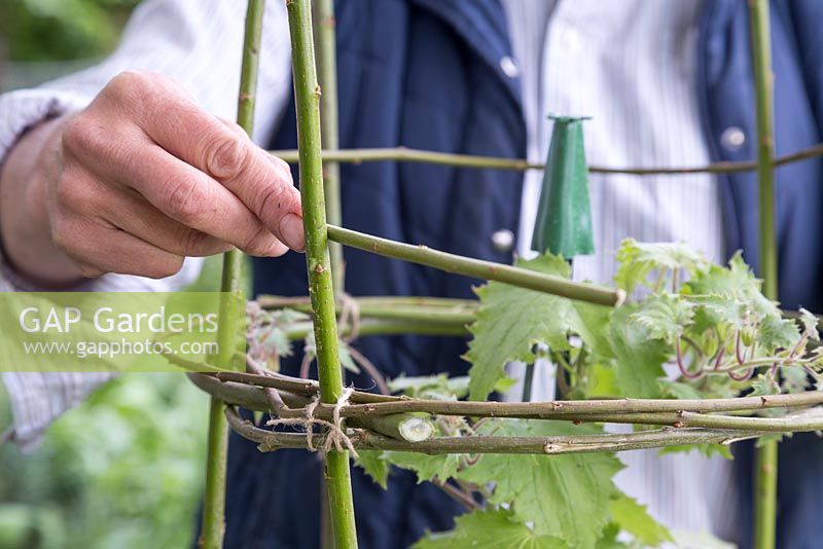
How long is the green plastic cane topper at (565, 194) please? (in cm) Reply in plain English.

About 8.0 cm, I think.

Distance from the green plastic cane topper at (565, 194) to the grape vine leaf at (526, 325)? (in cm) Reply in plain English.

I get 9.9 cm.

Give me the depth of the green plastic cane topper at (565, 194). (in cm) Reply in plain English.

Maybe 78.6 cm.

